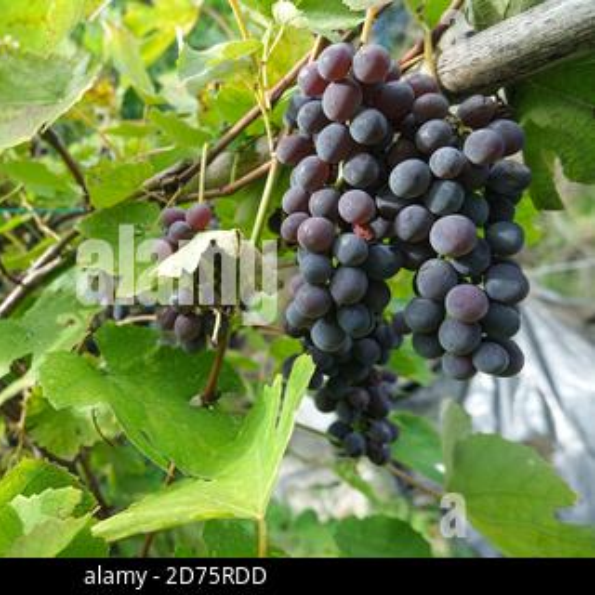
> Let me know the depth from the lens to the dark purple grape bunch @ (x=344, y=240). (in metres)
0.47 metres
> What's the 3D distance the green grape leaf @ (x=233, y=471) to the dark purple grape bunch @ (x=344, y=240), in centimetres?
11 centimetres
